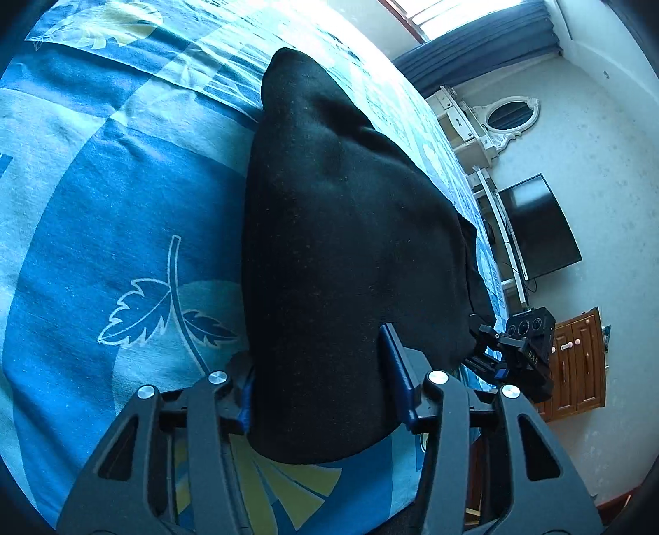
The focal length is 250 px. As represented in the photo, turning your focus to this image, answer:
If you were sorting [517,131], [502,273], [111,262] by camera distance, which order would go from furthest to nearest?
[517,131], [502,273], [111,262]

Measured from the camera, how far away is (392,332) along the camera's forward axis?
0.354ft

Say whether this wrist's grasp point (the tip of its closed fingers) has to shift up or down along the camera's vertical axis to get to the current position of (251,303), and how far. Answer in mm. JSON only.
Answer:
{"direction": "up", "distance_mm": 20}

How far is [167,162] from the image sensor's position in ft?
0.32

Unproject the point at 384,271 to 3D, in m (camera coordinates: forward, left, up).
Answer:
(0.137, -0.031, -0.003)

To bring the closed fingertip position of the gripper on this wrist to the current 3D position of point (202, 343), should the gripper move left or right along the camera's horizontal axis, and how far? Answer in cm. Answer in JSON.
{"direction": "left", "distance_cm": 5.0}

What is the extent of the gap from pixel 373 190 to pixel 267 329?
0.357 feet

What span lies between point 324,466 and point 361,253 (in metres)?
0.11

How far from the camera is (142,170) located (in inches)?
3.42

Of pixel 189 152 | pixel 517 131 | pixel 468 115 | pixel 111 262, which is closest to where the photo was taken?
pixel 111 262

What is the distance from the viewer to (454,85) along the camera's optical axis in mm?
2201

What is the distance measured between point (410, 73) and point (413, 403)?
316.2cm

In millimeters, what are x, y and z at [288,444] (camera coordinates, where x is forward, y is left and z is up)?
(73, 14, -63)

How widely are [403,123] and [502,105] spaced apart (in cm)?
286.3

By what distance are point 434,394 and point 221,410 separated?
0.07 meters

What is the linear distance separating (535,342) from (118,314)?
389mm

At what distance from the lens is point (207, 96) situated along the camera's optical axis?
12.6cm

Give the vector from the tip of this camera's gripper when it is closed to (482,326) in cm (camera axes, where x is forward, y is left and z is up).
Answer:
(11.0, -17.2, -3.2)

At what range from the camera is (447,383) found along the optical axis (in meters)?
0.07

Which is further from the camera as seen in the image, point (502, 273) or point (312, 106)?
point (502, 273)

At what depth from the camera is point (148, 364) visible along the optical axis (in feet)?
0.23

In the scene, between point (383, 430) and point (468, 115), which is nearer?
point (383, 430)

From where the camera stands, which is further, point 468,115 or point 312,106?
point 468,115

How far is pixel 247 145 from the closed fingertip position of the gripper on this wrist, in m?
0.12

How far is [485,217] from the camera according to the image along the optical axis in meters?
1.81

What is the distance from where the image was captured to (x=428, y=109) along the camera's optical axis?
44.43 inches

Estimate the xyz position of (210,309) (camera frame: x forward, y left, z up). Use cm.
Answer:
(9.6, 4.9, -1.8)
